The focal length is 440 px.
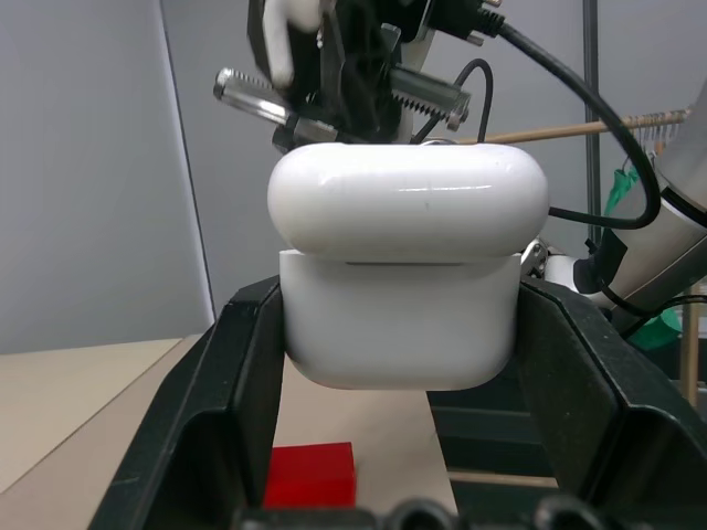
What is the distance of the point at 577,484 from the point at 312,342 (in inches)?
2.05

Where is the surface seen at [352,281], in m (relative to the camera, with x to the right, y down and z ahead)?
(0.000, 0.003, 0.086)

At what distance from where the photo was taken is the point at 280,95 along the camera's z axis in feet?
0.561

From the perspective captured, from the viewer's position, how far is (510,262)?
85mm

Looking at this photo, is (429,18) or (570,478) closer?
(570,478)

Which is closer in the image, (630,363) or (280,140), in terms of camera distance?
(630,363)

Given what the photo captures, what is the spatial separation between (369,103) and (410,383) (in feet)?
0.393

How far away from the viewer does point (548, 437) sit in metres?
0.076

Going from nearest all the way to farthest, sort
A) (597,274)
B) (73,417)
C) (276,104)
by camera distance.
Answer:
(276,104)
(597,274)
(73,417)

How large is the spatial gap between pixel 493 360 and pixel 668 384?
0.032 metres

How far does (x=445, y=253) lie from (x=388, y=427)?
0.353 m

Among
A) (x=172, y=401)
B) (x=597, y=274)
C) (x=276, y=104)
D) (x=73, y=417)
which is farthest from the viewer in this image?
(x=73, y=417)

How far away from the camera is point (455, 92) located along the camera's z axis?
172 millimetres

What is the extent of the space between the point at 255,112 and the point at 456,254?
0.425 ft

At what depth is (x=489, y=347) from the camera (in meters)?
0.087

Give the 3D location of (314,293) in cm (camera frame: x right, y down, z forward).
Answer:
(-0.8, 0.5, 8.7)

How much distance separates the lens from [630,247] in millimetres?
298

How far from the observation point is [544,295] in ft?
0.273

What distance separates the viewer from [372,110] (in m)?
0.174

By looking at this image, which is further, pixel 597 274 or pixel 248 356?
pixel 597 274

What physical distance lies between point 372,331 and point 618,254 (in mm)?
288

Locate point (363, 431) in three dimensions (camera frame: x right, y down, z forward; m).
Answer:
(0.010, 0.150, 0.396)

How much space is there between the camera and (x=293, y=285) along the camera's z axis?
88 mm
